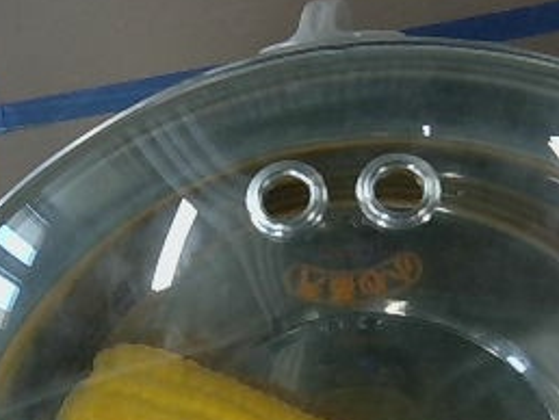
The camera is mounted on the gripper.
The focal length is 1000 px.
the spot at <352, 126> depth (from camera): 22.5 cm
depth separation the spot at <81, 239> to the spot at <280, 267>: 3.4 cm
depth at the spot at <11, 219>: 21.8 cm
the spot at <391, 150> range from camera: 22.7 cm
the spot at <209, 102> depth value: 21.8 cm
